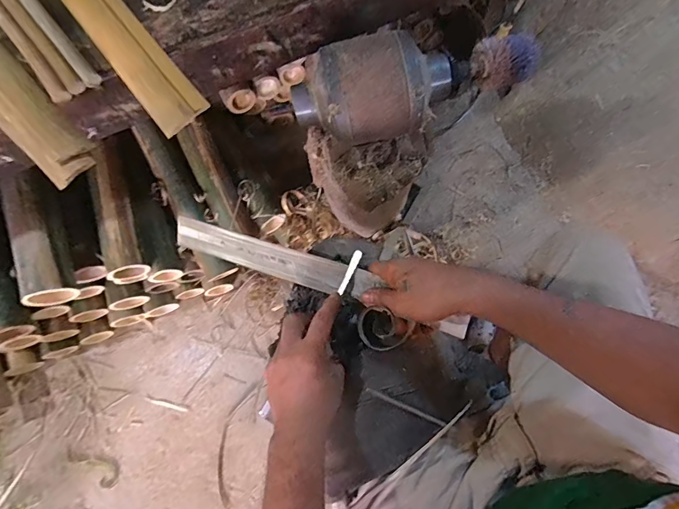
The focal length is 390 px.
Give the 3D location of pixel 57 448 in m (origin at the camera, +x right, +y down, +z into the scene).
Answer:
(-0.635, 0.441, 0.936)

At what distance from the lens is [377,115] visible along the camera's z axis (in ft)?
1.784

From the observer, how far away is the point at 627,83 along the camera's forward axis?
0.911m

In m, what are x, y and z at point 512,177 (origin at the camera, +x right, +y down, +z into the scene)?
(0.468, -0.206, 1.002)

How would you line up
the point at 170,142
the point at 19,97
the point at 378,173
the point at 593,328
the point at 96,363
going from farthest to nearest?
the point at 96,363
the point at 170,142
the point at 378,173
the point at 19,97
the point at 593,328

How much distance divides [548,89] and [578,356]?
90.3 centimetres

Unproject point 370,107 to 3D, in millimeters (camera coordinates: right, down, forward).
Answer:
(46, -205, 538)

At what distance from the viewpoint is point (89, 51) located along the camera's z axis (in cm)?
54.1

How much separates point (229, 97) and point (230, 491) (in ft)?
2.928

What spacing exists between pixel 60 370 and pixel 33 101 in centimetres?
71.7

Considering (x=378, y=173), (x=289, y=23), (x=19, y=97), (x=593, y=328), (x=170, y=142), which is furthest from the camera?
(x=170, y=142)

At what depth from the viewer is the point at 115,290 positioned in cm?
87.8

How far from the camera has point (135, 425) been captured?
93.6cm

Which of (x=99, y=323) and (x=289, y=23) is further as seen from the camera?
(x=99, y=323)

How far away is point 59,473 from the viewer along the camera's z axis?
92.2cm

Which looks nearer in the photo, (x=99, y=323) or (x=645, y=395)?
(x=645, y=395)

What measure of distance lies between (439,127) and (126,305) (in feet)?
2.992

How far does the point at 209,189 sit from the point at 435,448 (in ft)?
2.338

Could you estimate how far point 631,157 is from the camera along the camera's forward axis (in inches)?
35.66

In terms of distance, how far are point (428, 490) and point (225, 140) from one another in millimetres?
917

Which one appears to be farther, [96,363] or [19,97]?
[96,363]

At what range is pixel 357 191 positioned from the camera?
70.6 centimetres

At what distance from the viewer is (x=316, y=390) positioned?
0.386 m
